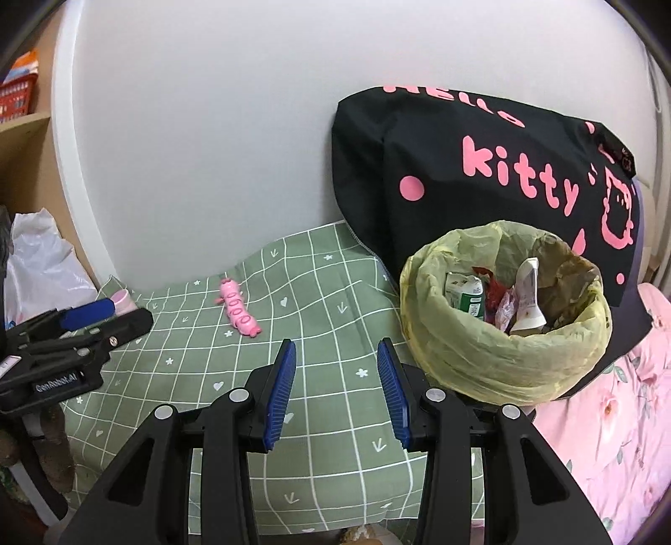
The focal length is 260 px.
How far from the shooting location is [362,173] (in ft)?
1.204

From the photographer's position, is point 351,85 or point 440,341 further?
point 351,85

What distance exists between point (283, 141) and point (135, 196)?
0.308 m

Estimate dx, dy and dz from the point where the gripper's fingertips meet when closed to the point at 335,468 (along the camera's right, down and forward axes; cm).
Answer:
(-0.2, 14.5, 7.6)

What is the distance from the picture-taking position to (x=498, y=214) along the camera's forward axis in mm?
318

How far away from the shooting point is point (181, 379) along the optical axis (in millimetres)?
301

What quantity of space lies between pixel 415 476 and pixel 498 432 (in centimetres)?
19.9

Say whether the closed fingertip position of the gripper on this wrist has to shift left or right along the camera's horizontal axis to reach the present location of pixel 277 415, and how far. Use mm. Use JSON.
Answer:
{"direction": "left", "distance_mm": 21}

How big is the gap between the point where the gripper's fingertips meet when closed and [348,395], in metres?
0.178

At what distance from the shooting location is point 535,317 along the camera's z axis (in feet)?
0.735

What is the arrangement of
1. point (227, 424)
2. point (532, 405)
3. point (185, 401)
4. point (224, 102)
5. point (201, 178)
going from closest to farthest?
point (227, 424) < point (532, 405) < point (185, 401) < point (224, 102) < point (201, 178)

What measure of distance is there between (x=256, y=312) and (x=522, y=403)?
1.291 feet

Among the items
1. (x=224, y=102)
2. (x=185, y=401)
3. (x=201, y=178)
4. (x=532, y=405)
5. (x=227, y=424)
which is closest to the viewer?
(x=227, y=424)

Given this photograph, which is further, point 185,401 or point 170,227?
point 170,227

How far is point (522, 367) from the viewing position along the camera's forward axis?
0.166 m

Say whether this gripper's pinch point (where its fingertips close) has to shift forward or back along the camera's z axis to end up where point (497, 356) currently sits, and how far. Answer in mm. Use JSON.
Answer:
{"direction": "forward", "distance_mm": 48}

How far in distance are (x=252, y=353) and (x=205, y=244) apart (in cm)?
24.6

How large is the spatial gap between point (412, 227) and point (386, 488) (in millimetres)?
325

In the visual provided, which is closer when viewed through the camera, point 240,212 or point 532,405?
point 532,405

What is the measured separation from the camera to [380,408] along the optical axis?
0.852 feet

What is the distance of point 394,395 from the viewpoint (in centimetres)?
8.5

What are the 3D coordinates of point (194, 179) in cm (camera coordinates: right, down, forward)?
(-24.9, -18.1, 37.9)

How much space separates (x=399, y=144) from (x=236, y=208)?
293mm

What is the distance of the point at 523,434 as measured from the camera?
51 mm

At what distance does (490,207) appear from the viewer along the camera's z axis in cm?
31.7

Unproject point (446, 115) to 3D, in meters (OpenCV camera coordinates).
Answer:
(0.165, -0.248, 0.302)

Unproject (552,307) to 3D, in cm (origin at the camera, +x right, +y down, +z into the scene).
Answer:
(27.9, 3.2, 24.8)
